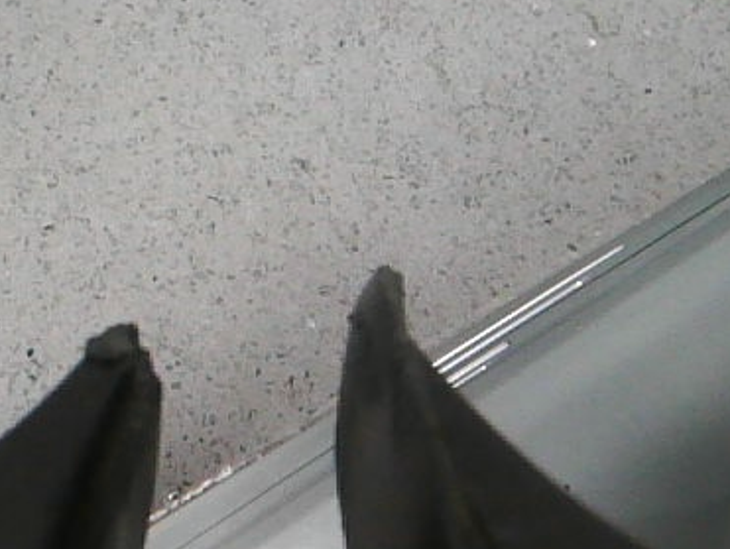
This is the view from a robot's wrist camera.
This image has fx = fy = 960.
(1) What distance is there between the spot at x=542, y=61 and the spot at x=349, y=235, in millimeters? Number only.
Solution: 104
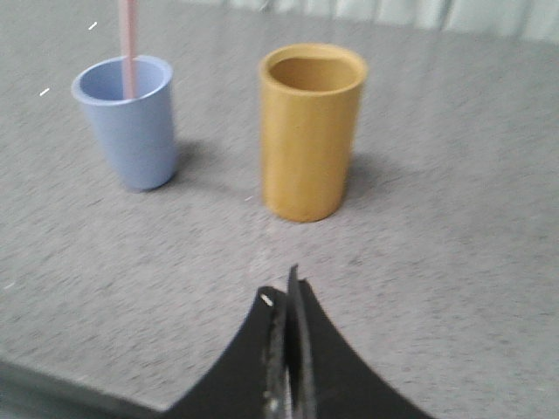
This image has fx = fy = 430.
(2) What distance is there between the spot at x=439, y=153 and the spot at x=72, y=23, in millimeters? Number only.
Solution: 608
